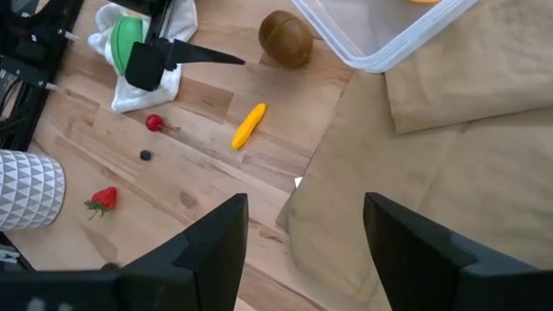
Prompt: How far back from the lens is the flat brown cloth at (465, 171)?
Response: 27.0 centimetres

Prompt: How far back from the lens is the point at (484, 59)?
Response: 27.6 centimetres

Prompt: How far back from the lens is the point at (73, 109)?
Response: 57.2 centimetres

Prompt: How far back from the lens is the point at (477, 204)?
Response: 26.2 centimetres

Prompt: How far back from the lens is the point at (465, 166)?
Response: 27.0 centimetres

